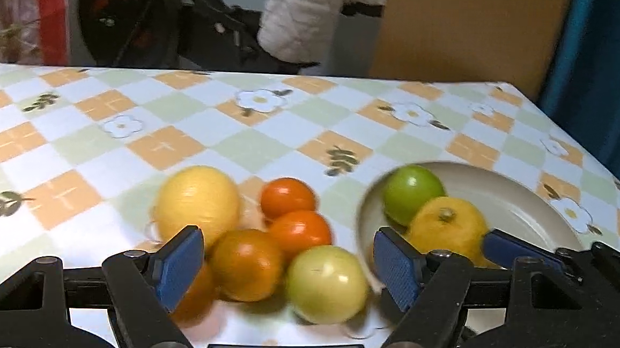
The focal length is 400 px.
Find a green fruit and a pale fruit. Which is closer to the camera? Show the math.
Green fruit: at (413, 184), depth ~ 27.8 cm
Pale fruit: at (202, 197), depth ~ 23.8 cm
Depths: 23.8 < 27.8
Closer: pale fruit
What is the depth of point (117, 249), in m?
0.252
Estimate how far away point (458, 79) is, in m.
0.673
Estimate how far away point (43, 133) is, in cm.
34.8
